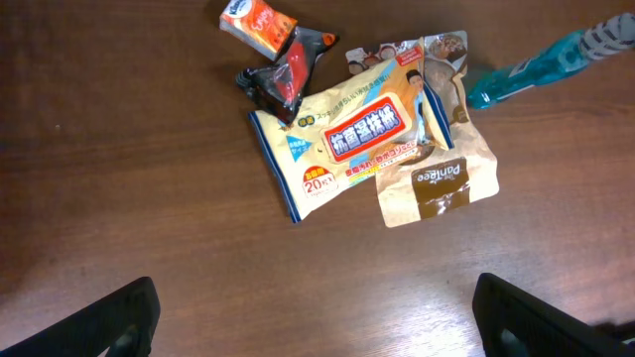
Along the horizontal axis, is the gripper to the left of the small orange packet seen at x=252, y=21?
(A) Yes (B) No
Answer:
(B)
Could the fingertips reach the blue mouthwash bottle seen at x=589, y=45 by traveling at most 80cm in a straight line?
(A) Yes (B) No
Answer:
(A)
